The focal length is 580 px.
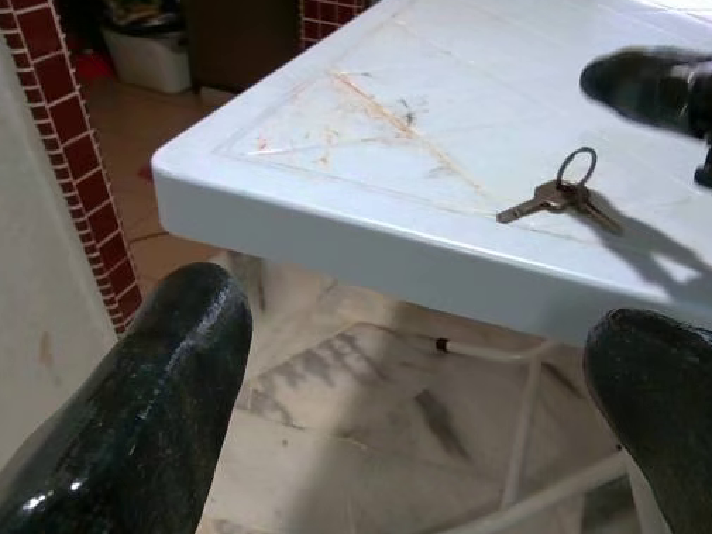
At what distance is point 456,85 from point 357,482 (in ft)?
2.28

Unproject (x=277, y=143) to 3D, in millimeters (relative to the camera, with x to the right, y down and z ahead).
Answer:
(-47, -74, 348)

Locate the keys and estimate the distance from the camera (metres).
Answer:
[564, 197], 0.304 metres

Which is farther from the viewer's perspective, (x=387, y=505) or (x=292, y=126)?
(x=387, y=505)

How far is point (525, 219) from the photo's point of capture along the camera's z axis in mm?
291

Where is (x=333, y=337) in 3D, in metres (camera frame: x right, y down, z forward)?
(-0.044, 0.142, 1.160)

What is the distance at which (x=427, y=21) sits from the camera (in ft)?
1.83

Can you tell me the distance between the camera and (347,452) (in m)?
0.96

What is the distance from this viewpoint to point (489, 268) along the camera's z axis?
271mm

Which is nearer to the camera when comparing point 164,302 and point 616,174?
point 164,302

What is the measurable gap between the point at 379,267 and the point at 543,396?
867 mm

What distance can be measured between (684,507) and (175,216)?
304 millimetres

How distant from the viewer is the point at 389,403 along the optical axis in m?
1.04

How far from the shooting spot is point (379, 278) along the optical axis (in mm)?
300

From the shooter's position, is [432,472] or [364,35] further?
[432,472]

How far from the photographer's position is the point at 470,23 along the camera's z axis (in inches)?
22.11

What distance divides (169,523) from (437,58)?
465 mm

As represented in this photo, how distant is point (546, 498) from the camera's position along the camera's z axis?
0.72 meters
